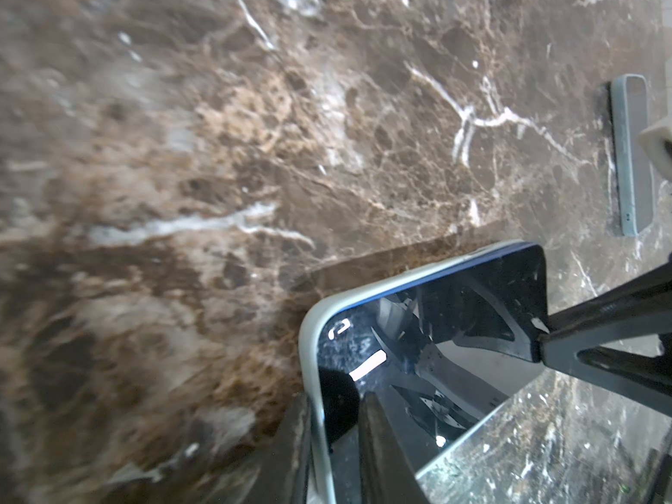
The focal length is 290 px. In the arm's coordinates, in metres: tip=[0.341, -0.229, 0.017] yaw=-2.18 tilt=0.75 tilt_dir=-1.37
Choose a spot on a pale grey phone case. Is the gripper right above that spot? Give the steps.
Pale grey phone case: pixel (309, 341)
Where the gripper would land: (331, 412)
Error right in the picture ~ -0.009 m
Error up in the picture ~ 0.024 m
Picture right, in the arm's axes = (cos(yaw), sin(yaw)) = (cos(-2.18), sin(-2.18)) = (-0.572, -0.820)
Picture up, in the arm's axes = (-sin(yaw), cos(yaw)) = (0.820, -0.572)
Move = error right * picture right + error up * picture up = -0.009 * (-0.572, -0.820) + 0.024 * (0.820, -0.572) = (0.025, -0.006) m
Target = tip + move = (0.341, -0.229) + (0.025, -0.006) = (0.366, -0.235) m
Distance to move = sqrt(0.025**2 + (-0.006)**2) = 0.026 m
Lined up (within 0.02 m)? 0.026 >= 0.02, so no
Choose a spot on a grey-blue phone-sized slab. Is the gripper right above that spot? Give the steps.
Grey-blue phone-sized slab: pixel (633, 158)
Where the gripper would land: (331, 412)
Error right in the picture ~ 0.348 m
Error up in the picture ~ 0.141 m
Picture right, in the arm's axes = (cos(yaw), sin(yaw)) = (cos(-2.18), sin(-2.18)) = (-0.572, -0.820)
Picture up, in the arm's axes = (-sin(yaw), cos(yaw)) = (0.820, -0.572)
Move = error right * picture right + error up * picture up = 0.348 * (-0.572, -0.820) + 0.141 * (0.820, -0.572) = (-0.083, -0.366) m
Target = tip + move = (0.341, -0.229) + (-0.083, -0.366) = (0.258, -0.595) m
Distance to move = sqrt((-0.083)**2 + (-0.366)**2) = 0.375 m
Lined up (within 0.02 m)? 0.375 >= 0.02, so no
